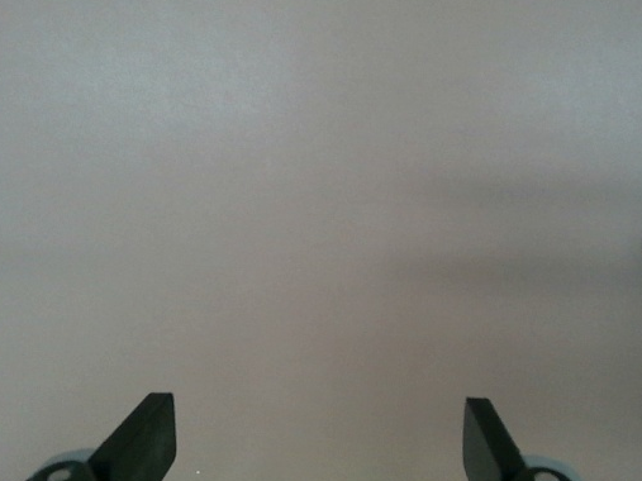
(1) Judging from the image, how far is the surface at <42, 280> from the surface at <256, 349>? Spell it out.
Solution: twenty-eight centimetres
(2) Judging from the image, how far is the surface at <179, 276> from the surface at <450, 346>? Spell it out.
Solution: thirty-five centimetres
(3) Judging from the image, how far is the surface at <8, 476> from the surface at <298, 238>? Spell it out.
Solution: fifty-two centimetres
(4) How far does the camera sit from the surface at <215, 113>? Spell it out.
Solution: fifty-seven centimetres
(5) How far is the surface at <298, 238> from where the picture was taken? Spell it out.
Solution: sixty centimetres
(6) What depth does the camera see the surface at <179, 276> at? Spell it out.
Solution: sixty-one centimetres
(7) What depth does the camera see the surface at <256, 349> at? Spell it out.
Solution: sixty-three centimetres
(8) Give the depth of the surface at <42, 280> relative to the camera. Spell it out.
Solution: sixty-two centimetres
